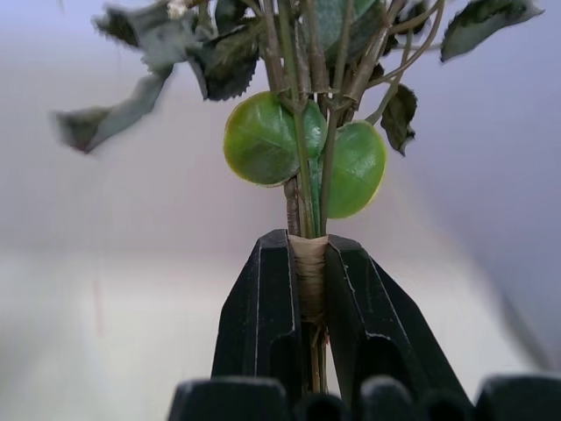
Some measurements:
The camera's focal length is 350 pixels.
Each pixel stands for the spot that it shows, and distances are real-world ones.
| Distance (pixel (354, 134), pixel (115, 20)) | 7.6cm |
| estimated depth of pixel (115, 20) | 9.8cm |
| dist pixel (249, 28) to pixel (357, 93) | 3.5cm |
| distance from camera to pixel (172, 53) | 10.1cm |
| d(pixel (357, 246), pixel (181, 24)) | 8.0cm |
